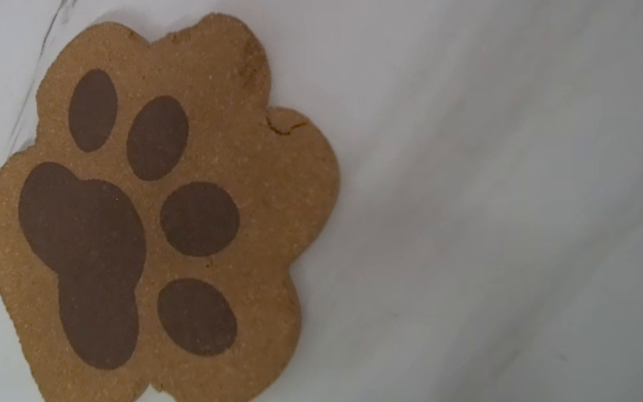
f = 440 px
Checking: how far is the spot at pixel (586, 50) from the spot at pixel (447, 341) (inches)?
~2.6 in
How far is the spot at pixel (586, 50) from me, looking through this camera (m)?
~0.115 m
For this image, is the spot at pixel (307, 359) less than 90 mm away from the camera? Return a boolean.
false
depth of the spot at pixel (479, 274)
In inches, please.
~4.6 in
